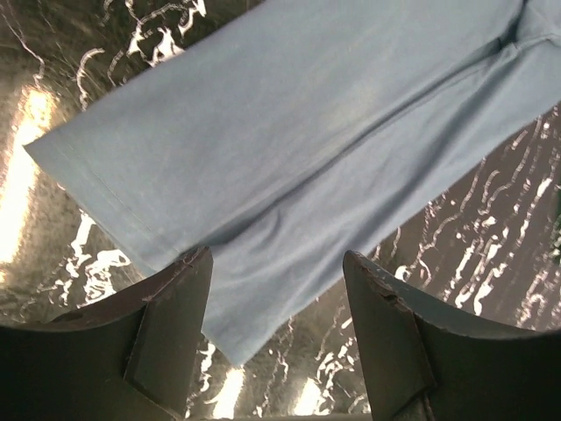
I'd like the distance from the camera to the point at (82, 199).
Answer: 229 mm
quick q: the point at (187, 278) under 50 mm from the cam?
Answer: No
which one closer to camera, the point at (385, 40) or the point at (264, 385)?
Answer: The point at (385, 40)
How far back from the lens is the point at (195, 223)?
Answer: 267 mm
